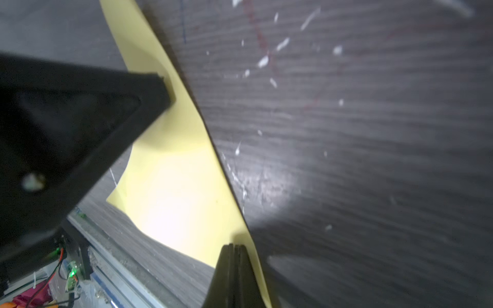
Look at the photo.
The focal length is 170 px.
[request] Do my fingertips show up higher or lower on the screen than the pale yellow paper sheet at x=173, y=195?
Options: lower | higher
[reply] lower
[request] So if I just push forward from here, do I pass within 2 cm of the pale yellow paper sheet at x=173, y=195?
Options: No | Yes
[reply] No
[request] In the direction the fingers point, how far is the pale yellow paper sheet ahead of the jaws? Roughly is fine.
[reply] 3 cm
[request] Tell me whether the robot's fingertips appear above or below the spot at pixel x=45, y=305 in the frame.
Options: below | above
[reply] above
